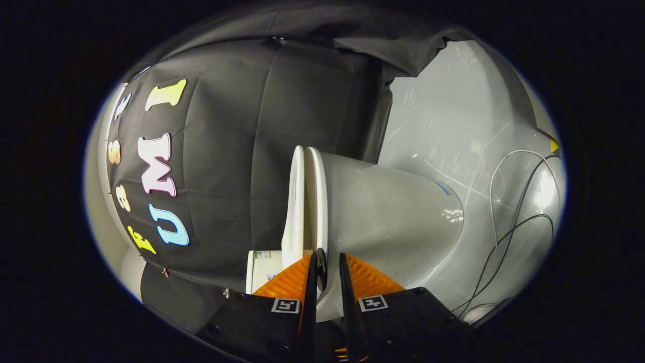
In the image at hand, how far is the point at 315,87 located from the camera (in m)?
0.576

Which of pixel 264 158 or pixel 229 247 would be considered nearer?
pixel 264 158

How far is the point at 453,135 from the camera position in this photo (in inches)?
13.82

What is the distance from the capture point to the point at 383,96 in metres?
0.653

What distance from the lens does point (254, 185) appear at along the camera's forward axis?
68.6 cm

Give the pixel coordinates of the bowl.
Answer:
(393, 212)

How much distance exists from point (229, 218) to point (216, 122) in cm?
52.4

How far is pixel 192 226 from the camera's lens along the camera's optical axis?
2.201ft

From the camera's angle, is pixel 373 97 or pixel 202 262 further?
pixel 202 262

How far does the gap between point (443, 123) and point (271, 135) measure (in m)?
0.637

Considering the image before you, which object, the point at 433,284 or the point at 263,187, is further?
the point at 263,187

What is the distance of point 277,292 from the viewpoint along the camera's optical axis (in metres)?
0.075

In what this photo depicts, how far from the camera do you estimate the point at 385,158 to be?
704mm

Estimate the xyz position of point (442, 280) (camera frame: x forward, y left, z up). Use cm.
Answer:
(32.0, -34.5, -31.4)

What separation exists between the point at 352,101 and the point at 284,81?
1.043 feet

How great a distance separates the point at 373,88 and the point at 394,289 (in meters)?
0.848

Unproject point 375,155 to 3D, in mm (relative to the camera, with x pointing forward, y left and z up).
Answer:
(735, -227, 178)

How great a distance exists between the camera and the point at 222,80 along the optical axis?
0.447 metres
